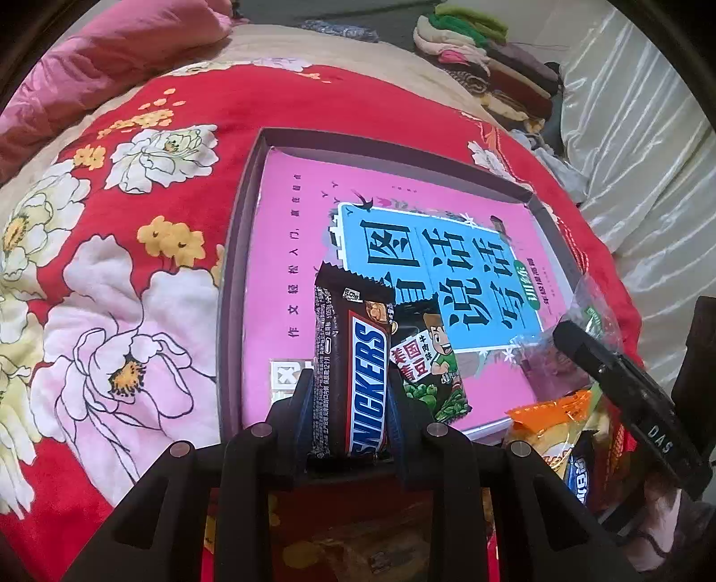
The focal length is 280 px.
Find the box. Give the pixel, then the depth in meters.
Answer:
[241,250], 0.138 meters

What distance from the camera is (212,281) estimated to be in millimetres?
132

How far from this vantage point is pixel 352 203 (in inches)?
7.66

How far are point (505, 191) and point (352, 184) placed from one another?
0.591 ft

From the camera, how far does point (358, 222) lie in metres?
0.188

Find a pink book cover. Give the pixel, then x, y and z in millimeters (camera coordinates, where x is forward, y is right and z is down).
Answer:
(287, 232), at (166, -41, -47)

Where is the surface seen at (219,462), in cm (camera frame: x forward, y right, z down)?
(6.6, -4.0, 4.7)

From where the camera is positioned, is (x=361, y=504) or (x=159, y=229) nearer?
(x=361, y=504)

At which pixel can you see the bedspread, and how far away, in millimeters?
[134,250], 118 millimeters

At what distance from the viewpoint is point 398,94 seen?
38.3cm

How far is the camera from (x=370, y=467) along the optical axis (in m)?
0.097

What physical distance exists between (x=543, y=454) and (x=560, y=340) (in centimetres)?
7.4

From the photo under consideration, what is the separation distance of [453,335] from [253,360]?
0.118 meters

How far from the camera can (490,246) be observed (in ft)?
0.719

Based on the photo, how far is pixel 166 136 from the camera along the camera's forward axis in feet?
0.531

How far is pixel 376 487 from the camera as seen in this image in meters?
0.107

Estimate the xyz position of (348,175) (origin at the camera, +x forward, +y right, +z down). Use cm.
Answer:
(20.7, -0.3, -10.6)

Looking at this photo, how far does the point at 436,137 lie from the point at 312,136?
217 millimetres

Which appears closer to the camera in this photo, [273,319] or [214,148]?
[273,319]

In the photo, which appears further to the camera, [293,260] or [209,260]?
[293,260]
